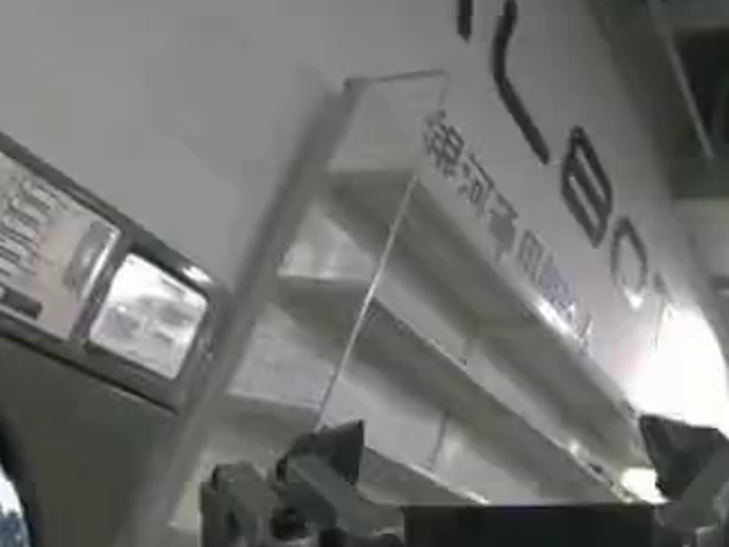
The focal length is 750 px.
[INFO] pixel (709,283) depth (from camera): 5.69 metres.
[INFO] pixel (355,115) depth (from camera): 2.09 metres.
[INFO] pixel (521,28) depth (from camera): 3.03 metres.
